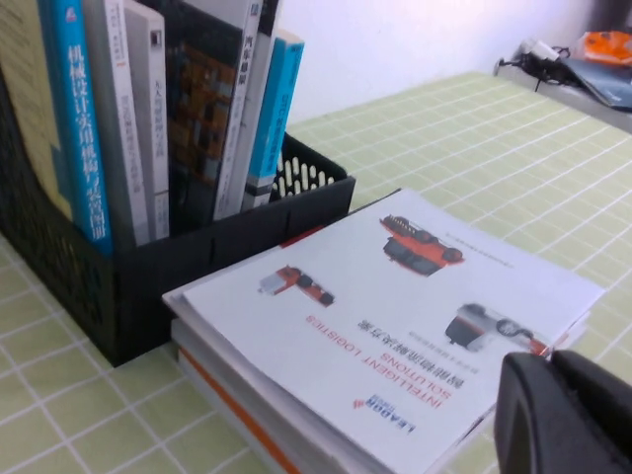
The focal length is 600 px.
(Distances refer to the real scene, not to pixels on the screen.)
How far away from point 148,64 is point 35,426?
0.263m

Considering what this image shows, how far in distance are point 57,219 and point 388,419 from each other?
28.9 cm

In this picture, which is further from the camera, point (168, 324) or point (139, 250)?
point (168, 324)

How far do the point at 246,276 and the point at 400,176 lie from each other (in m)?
0.378

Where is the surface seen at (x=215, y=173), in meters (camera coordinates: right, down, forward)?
(-0.081, -0.056, 0.480)

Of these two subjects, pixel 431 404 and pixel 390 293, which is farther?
pixel 390 293

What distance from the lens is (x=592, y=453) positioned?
3.10 inches

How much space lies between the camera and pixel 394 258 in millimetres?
534

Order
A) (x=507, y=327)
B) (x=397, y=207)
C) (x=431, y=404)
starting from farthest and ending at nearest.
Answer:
(x=397, y=207), (x=507, y=327), (x=431, y=404)

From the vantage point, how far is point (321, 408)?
383 mm

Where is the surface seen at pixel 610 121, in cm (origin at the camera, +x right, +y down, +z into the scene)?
(53.3, -22.2, 110.3)

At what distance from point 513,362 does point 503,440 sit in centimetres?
1.5

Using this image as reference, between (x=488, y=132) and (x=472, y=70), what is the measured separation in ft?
1.003

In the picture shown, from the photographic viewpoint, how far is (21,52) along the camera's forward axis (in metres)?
0.400

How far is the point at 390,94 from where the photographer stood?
1048 millimetres

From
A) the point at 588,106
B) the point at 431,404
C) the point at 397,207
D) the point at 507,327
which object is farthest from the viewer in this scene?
the point at 588,106

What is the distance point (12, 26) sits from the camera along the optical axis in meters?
0.394

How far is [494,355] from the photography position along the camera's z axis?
44.3cm

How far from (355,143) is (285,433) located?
0.543m

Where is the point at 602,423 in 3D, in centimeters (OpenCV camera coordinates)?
(4.2, 2.7, 9.0)

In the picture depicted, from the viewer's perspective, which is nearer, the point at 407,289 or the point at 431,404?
the point at 431,404

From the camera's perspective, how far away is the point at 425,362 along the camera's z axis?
430 millimetres

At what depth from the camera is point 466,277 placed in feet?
1.713
